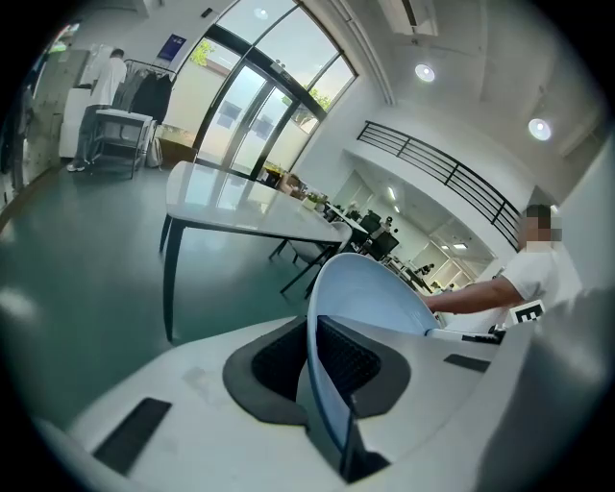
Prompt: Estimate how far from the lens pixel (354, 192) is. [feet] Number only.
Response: 20.8

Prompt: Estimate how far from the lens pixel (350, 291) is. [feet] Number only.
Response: 0.5

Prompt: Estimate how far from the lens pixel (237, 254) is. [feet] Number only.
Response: 4.4

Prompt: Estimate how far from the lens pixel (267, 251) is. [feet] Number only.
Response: 5.5

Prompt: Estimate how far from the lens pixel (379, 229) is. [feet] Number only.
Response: 10.8

